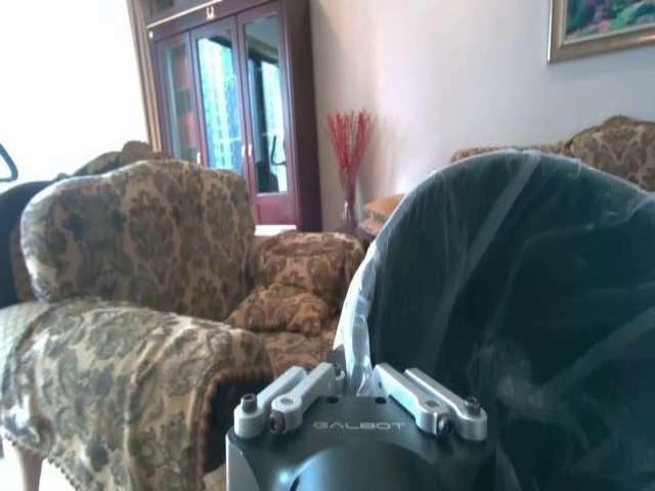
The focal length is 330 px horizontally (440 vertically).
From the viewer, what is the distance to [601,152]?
78.17 inches

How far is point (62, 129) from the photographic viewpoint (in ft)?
8.498

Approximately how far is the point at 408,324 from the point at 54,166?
125.03 inches

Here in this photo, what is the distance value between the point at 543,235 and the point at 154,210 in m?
1.293

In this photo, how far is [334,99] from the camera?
288.4 cm

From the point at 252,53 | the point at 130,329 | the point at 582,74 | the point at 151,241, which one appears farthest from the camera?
the point at 252,53

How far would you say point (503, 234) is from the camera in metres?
0.231

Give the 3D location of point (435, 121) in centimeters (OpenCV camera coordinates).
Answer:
(81.2, -73.2, 259.6)

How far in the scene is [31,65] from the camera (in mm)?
2431

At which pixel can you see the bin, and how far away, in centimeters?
(512, 307), 24.7 centimeters

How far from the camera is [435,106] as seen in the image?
2.582 m

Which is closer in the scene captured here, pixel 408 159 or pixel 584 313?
pixel 584 313

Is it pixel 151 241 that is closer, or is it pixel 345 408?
pixel 345 408

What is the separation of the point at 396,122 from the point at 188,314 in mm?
2025

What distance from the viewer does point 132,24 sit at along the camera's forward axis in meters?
3.049

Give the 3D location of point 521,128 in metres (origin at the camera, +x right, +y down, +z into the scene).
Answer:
(1.366, -0.634, 2.381)

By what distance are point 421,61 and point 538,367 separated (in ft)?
8.693

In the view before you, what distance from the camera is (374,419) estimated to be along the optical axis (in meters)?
0.126
